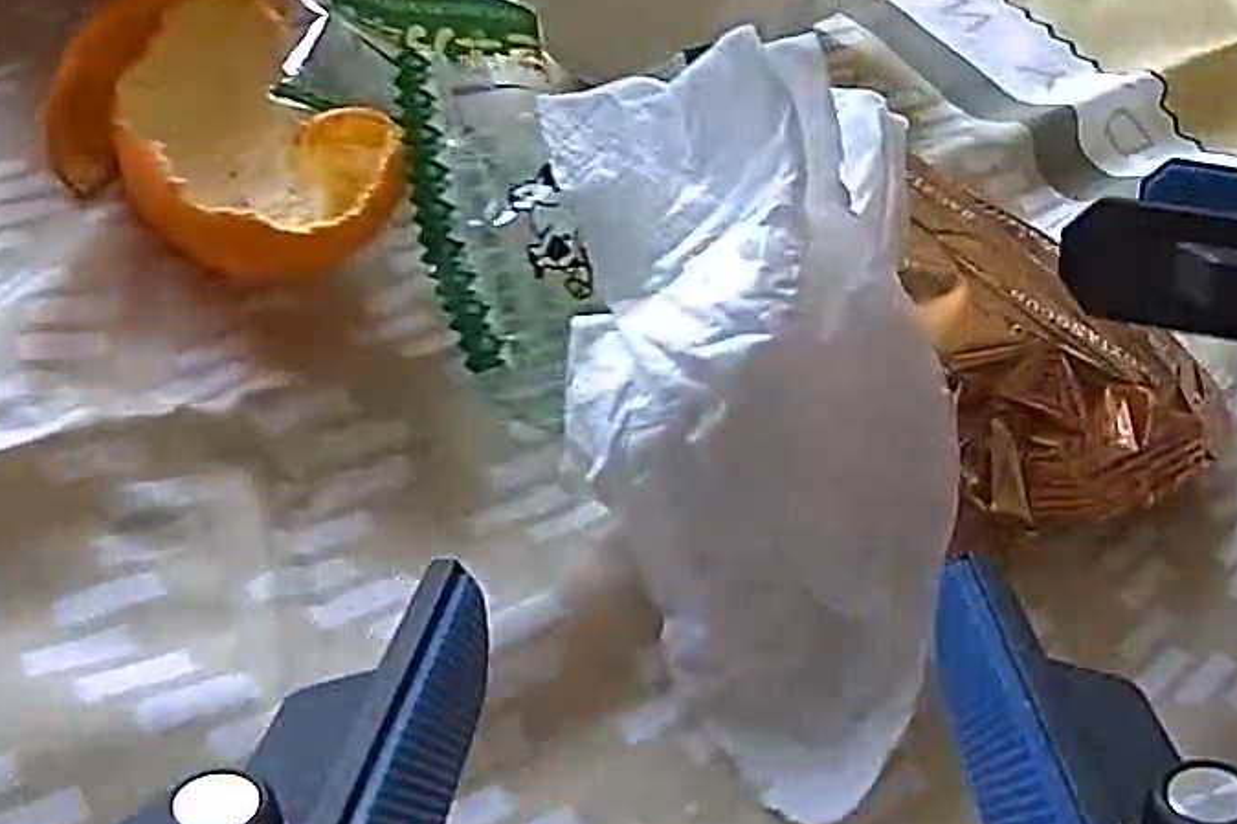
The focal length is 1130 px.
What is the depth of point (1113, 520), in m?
0.195
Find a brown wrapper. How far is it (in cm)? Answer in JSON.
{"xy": [1087, 415], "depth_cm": 18.3}
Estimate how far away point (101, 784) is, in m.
0.115
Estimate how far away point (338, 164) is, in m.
0.164
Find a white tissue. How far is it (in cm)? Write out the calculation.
Pixel: (751, 391)
Endpoints: (576, 463), (948, 399)
Size in the image = √((948 - 576)² + (463 - 399)²) = 377 px
Physical size ≈ 4.9 cm
Depth = focal length · physical size / size in the image = 1130 · 4.9 / 377 = 14.7 cm
